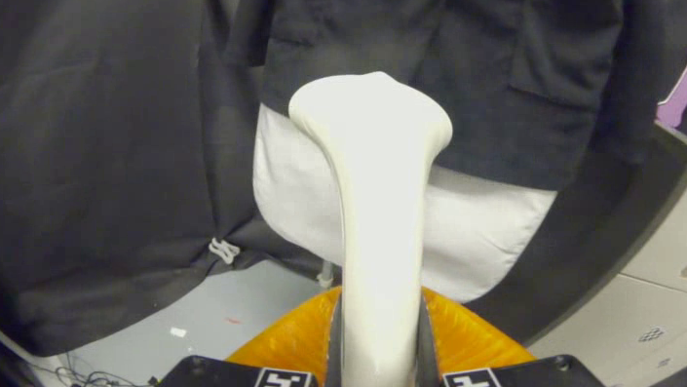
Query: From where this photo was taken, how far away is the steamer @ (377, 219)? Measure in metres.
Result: 0.132
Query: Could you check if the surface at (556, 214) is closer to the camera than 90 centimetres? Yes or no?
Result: yes
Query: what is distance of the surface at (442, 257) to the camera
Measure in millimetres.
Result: 316
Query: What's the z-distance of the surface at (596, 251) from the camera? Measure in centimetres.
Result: 27.8
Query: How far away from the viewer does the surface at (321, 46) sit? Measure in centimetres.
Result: 27.1
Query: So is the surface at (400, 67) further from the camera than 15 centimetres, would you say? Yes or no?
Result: yes
